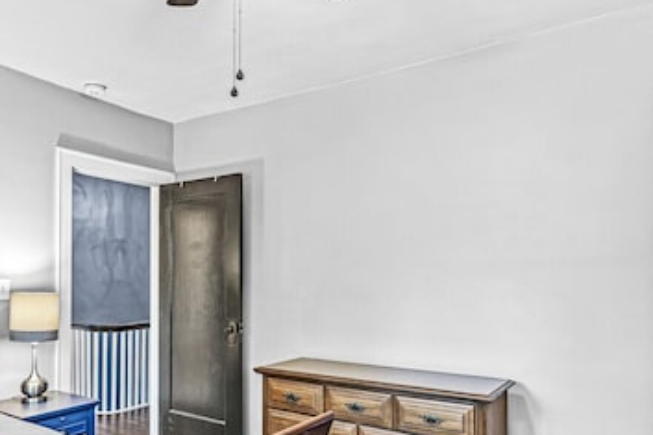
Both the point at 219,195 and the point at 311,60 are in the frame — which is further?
the point at 219,195

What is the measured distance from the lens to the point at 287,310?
3839 millimetres

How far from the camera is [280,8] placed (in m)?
2.76

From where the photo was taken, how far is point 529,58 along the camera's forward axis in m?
3.19

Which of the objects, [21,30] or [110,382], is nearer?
[21,30]

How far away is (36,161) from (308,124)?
177cm

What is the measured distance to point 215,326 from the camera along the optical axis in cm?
407

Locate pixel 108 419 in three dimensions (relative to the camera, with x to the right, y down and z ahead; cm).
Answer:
(-213, 196, 510)

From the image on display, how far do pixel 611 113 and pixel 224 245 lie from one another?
2.49 meters

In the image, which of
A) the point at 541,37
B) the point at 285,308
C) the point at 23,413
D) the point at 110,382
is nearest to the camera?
the point at 23,413

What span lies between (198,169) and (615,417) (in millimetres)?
3170

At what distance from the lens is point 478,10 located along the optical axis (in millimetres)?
2890

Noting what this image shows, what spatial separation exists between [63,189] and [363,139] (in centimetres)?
195

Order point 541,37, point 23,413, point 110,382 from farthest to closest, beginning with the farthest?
point 110,382 → point 541,37 → point 23,413

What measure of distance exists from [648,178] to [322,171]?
70.7 inches

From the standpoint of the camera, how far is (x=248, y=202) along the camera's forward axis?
13.4ft

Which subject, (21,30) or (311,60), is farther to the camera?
(311,60)

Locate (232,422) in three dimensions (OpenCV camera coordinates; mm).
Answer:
(-685, 1489, 3884)

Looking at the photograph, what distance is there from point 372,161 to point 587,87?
46.7 inches

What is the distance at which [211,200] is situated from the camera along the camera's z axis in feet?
13.7

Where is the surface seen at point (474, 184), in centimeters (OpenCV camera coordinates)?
(80, -17, 327)

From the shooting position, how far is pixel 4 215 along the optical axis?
3203 millimetres

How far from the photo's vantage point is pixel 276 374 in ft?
10.3
